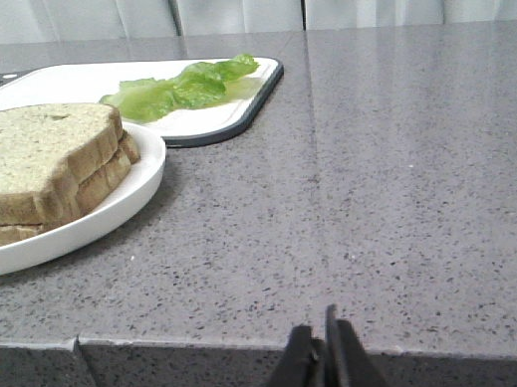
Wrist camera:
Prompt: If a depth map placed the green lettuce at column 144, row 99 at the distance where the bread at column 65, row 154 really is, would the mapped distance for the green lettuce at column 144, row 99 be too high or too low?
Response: Too low

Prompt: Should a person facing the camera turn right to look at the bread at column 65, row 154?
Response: Yes

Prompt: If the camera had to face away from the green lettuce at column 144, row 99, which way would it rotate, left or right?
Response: Right

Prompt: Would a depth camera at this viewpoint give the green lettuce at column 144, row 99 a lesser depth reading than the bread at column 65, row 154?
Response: No

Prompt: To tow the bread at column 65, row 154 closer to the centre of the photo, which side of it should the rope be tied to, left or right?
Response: Right

